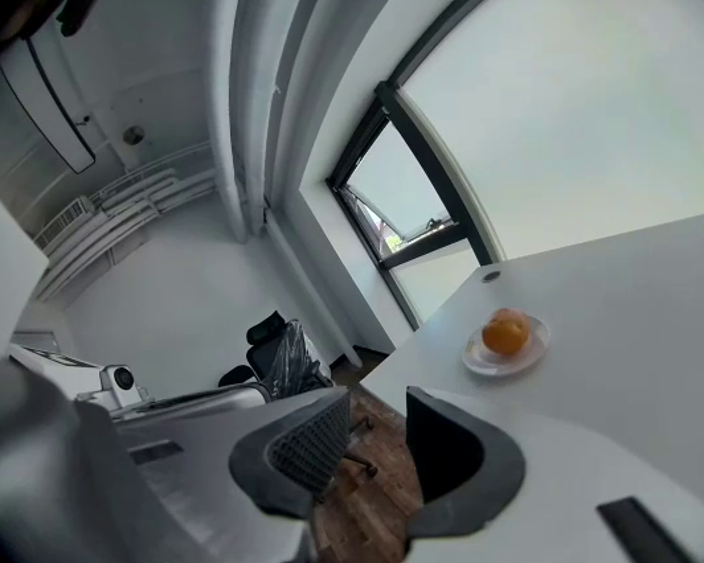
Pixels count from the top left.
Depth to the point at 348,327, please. 2341 millimetres
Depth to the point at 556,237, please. 615 millimetres
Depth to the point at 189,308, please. 1969 millimetres
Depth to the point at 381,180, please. 1398 millimetres
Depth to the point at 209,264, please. 2120 millimetres
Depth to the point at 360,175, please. 1511 millimetres
